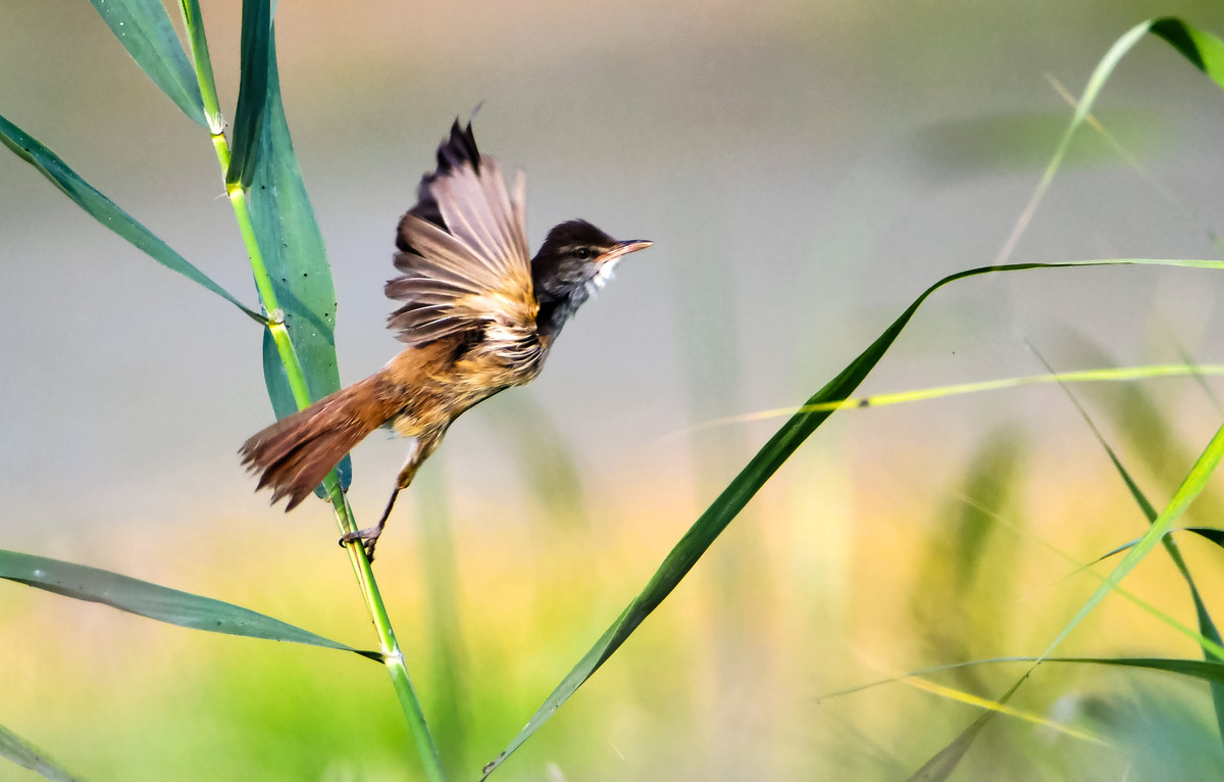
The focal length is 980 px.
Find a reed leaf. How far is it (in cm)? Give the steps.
Pixel: (294, 261)
Opposite edges: (271, 30), (323, 493)
Apparent size = √((323 − 271)² + (493 − 30)²) = 466 px
True size ≈ 19.1 cm
Depth = focal length × true size / apparent size = 980 × 19.1 / 466 = 40.2 cm
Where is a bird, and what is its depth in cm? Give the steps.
Pixel: (445, 325)
Opposite edges: (287, 508), (565, 222)
Apparent size = √((565 − 287)² + (508 − 222)²) = 399 px
True size ≈ 15.0 cm
Depth = focal length × true size / apparent size = 980 × 15.0 / 399 = 36.8 cm
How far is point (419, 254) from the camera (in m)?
0.352
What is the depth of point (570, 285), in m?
0.452
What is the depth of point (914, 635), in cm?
58.5
